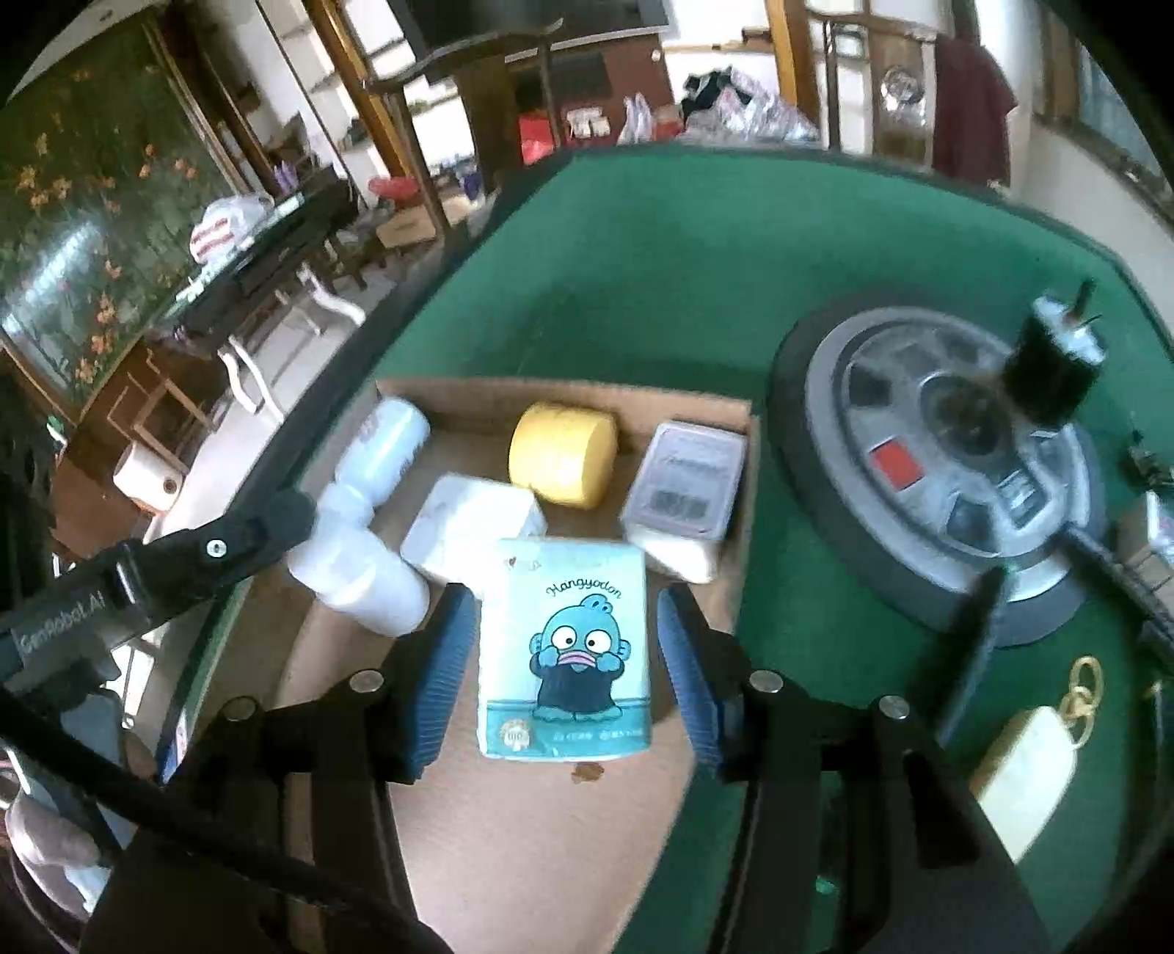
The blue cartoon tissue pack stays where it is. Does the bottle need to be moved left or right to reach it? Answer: Right.
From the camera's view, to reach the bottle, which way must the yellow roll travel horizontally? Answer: Left.
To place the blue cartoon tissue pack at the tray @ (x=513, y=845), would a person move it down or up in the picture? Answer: Down.
